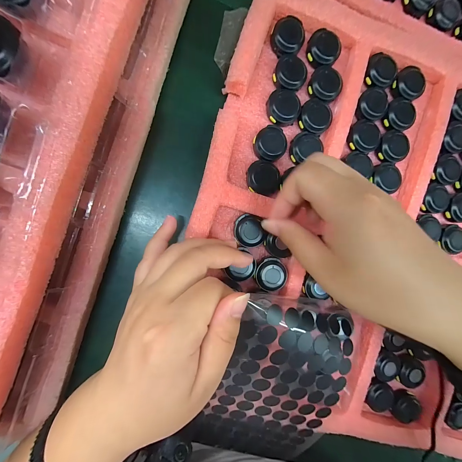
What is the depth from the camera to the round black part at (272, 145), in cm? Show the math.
Edges: (270, 125), (270, 162)
True size across the view ≈ 3.4 cm
Size in pixels = 162 − 125 = 37 px
Focal length ≈ 220 px
Depth = focal length × true size / size in pixels = 220 × 3.4 / 37 = 20.2 cm
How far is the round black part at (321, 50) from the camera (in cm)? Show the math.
Edges: (322, 28), (322, 65)
True size across the view ≈ 3.5 cm
Size in pixels = 65 − 28 = 37 px
Depth = focal length × true size / size in pixels = 220 × 3.5 / 37 = 20.8 cm
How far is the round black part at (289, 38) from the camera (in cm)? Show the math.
Edges: (287, 15), (287, 54)
True size across the view ≈ 3.5 cm
Size in pixels = 54 − 15 = 39 px
Depth = focal length × true size / size in pixels = 220 × 3.5 / 39 = 19.7 cm
